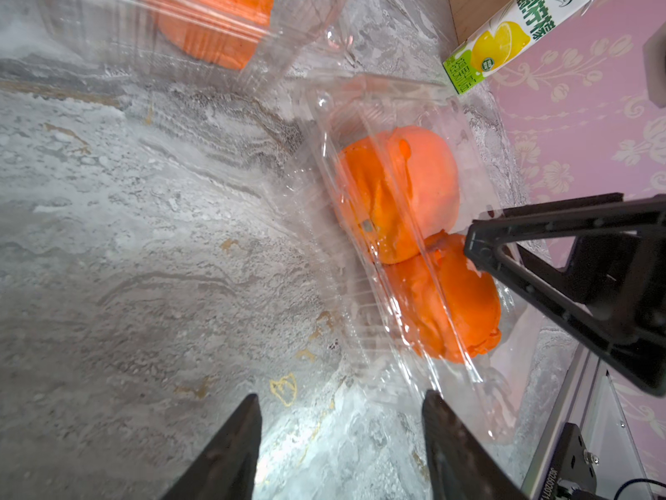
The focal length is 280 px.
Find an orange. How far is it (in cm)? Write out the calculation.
Position in the image: (422, 169)
Opposite edges: (394, 130), (413, 256)
Span in pixels = √((413 - 394)² + (256 - 130)²) = 127 px
True span ≈ 6.3 cm
Distance = focal length · true span / span in pixels = 280 · 6.3 / 127 = 13.9 cm
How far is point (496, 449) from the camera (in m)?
0.241
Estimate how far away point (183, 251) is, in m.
0.131
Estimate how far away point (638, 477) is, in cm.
44.1
